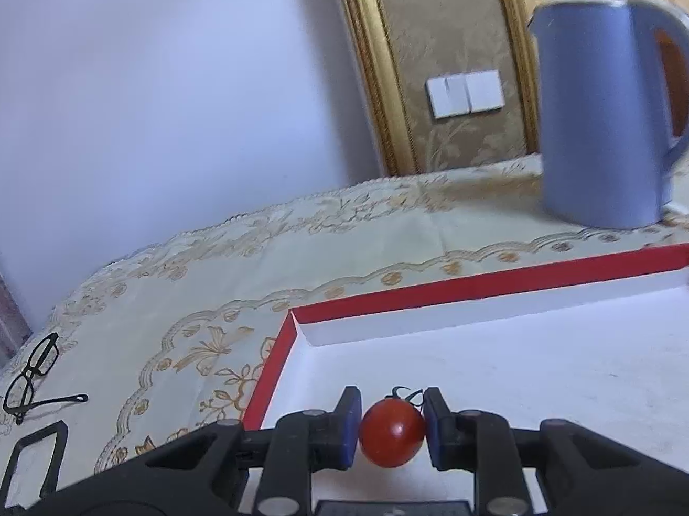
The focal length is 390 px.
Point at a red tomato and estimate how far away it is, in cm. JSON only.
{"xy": [391, 431], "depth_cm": 12.5}
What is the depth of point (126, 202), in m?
0.799
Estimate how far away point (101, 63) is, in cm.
61.0
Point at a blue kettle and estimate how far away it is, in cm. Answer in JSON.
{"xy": [610, 150], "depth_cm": 30.2}
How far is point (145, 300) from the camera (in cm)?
44.1
